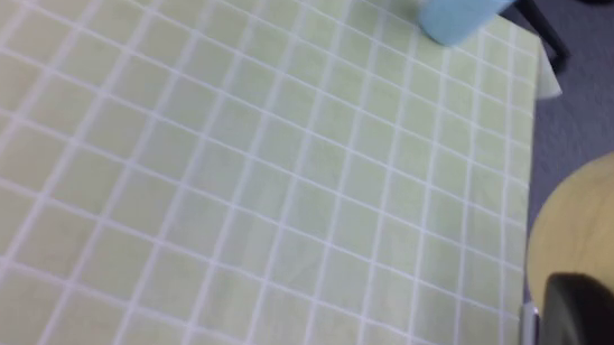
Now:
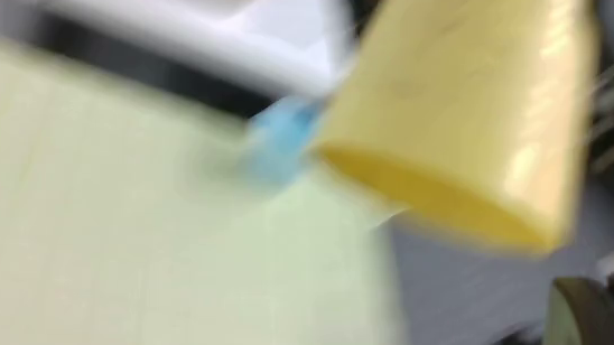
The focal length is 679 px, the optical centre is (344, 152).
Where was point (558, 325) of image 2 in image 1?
on the gripper
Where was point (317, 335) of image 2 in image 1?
[457, 206]
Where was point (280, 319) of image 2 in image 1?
[421, 182]
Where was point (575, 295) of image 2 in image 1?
on the gripper
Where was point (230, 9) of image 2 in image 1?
out of view
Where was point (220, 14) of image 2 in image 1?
out of view
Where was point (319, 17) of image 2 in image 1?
out of view
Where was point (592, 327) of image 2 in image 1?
on the gripper
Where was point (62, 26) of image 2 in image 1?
out of view
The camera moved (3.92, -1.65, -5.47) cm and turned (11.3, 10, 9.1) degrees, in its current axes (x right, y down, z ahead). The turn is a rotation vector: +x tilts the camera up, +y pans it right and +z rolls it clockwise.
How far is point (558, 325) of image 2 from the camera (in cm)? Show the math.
Same point in image 1: it moves with the camera, so can't triangulate
Estimated depth ~ 10.9 cm
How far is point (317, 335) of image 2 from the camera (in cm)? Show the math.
Same point in image 1: (457, 206)
Lens distortion: small
Without the rotation = (457, 206) rotated by (-11.3, -10, -9.1) degrees = (357, 333)
Parallax in x = 357 - 317 = 40 px
Pixels from centre = 357 - 344 = 13 px
Depth = (focal length * move right - pixels from centre * move ahead) / parallax = (679 * 3.92 - 13 * (-5.47)) / 40 = (2661.68 - (-71.11)) / 40 = 2732.79 / 40 = 68.3 cm
